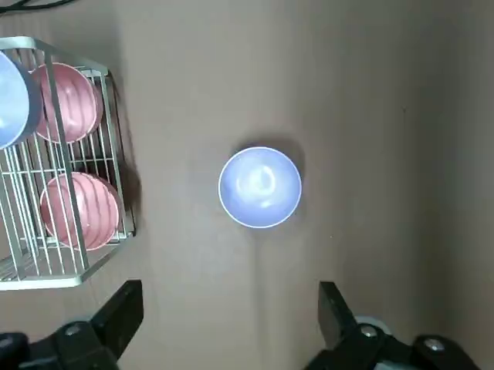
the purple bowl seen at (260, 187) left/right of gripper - Right
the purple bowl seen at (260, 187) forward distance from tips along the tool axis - 37.7cm
